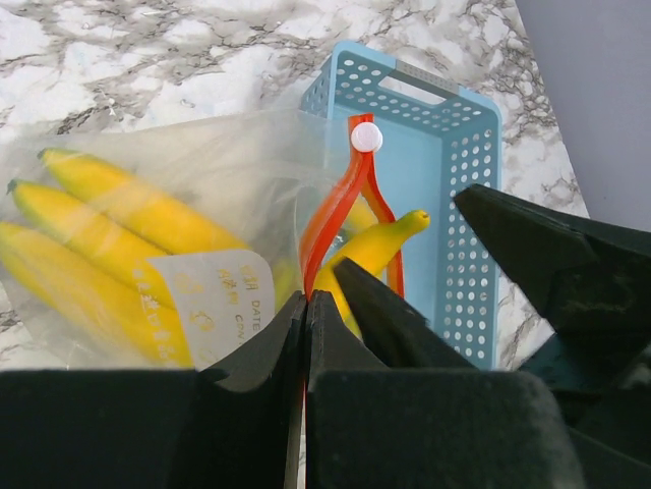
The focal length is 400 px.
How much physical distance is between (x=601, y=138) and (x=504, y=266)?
580 mm

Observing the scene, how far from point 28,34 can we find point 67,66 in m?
0.031

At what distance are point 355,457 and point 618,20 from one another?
2.370ft

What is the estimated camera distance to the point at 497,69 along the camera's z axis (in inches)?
22.05

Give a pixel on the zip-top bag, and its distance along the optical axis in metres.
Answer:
[203,153], 0.354 metres

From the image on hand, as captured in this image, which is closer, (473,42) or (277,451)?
(277,451)

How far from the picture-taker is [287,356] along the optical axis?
0.087 m

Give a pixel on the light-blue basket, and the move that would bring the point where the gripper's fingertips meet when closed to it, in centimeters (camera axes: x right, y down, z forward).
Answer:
(464,153), offset (16.4, -13.0, 31.2)

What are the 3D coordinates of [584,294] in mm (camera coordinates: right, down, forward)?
(100, 18, 155)

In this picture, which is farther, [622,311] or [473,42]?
[473,42]

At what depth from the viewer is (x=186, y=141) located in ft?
1.142

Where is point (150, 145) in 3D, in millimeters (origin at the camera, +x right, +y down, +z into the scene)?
(-151, -88, 333)

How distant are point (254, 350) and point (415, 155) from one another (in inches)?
16.63

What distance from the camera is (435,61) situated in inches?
19.79

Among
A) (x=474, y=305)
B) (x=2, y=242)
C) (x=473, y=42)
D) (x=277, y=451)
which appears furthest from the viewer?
(x=473, y=42)

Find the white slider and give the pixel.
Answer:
(365, 137)

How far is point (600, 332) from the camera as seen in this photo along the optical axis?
0.158 meters

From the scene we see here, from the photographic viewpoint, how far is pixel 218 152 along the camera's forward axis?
0.360m

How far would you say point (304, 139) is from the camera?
39.2 cm

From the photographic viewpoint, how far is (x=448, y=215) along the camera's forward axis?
1.547ft
